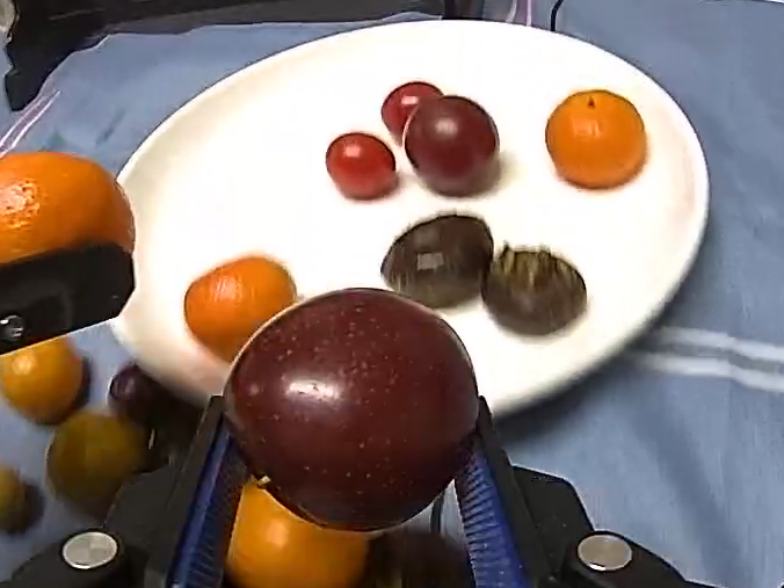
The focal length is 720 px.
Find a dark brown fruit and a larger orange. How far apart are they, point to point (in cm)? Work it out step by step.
Dark brown fruit: pixel (535, 291), depth ≈ 23.7 cm
Larger orange: pixel (27, 203), depth ≈ 15.3 cm
Difference in the image plane ≈ 14.0 cm
Depth difference = 23.7 - 15.3 = 8.4 cm
Distance = √(difference in the image plane² + depth difference²) = √(14.0² + 8.4²) = 16.3 cm
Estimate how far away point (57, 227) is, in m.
0.155
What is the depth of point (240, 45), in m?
0.484
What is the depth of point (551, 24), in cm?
42.2
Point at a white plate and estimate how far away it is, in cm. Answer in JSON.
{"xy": [226, 176], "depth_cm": 35.2}
